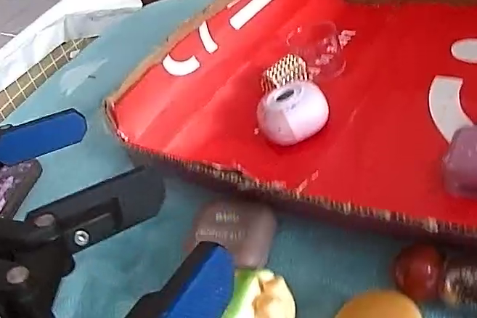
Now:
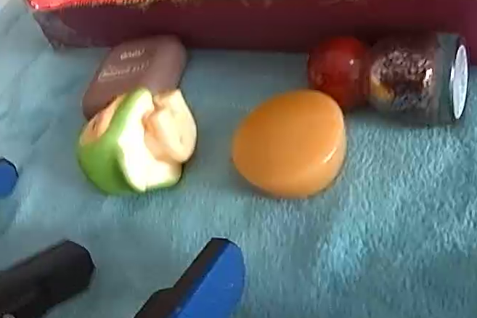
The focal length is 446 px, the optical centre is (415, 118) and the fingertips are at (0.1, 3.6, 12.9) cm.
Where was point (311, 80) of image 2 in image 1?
[395, 278]
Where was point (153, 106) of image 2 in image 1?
[262, 292]
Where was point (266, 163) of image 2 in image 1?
out of view
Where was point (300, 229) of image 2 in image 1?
out of view
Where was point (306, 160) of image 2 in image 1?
out of view
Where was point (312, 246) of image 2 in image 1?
out of view
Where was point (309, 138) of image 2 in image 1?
out of view
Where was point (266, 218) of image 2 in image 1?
out of view
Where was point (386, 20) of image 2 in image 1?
[461, 244]
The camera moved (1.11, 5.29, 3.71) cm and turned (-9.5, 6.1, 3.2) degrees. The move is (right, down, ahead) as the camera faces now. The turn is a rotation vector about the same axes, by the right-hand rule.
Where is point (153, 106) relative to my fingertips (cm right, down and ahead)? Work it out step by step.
Same point in image 1: (262, 292)
Lens distortion: too large to triangulate
Estimated depth ≈ 13.3 cm
Right of the camera ≈ -8.9 cm
Down from the camera ≈ -0.4 cm
From the fingertips = (right, down, depth) − fingertips = (-8.9, -0.4, 13.3) − (0.1, 3.6, 12.9) = (-9.0, -4.0, 0.4) cm
Would the fingertips close on that exact spot? no
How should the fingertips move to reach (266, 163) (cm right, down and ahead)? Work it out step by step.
Same point in image 1: out of view, so can't triangulate
Estimated depth ≈ 12.7 cm
Right of the camera ≈ -4.4 cm
Down from the camera ≈ 1.4 cm
From the fingertips = (right, down, depth) − fingertips = (-4.4, 1.4, 12.7) − (0.1, 3.6, 12.9) = (-4.5, -2.2, -0.2) cm
Would the fingertips close on that exact spot? no
